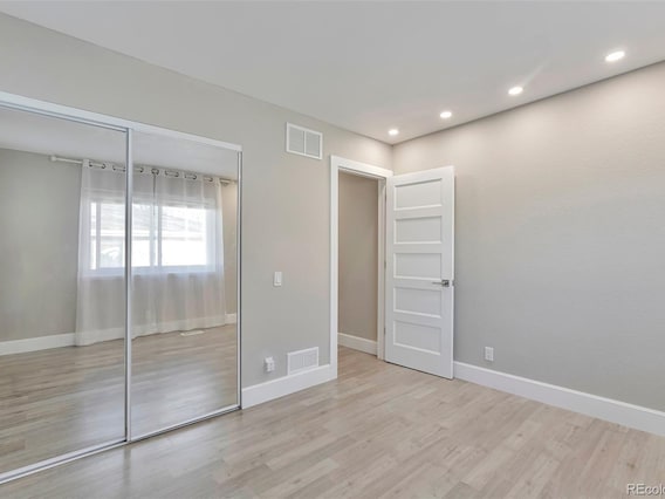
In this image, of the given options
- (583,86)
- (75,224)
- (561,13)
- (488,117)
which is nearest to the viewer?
(561,13)

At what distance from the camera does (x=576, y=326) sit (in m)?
2.98

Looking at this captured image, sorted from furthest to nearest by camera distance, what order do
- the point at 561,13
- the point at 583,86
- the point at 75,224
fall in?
the point at 583,86, the point at 75,224, the point at 561,13

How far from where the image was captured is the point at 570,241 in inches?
118

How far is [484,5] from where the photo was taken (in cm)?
195

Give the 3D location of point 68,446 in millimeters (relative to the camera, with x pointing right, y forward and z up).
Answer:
(-1764, 2263, -1316)

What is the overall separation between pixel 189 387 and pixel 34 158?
204 centimetres

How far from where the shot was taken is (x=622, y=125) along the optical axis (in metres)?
2.77

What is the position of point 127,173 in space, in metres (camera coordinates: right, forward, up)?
(-1.51, 2.49, 0.55)

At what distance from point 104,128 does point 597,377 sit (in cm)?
428

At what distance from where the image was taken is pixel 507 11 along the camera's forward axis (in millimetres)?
2008

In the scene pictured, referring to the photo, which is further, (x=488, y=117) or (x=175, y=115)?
(x=488, y=117)

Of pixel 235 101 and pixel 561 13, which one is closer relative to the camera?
pixel 561 13

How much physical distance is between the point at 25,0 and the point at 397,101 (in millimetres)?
2663

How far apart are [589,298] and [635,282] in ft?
1.06

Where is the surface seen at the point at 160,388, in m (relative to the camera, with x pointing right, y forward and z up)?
(-1.38, 2.73, -1.11)

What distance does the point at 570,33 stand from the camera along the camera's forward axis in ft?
7.30

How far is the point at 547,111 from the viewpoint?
10.4 ft

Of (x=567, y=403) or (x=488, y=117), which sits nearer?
(x=567, y=403)

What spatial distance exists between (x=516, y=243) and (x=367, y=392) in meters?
2.06

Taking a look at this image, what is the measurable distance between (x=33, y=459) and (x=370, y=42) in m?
3.45

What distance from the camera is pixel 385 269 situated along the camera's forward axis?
437 cm

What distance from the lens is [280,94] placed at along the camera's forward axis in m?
3.05
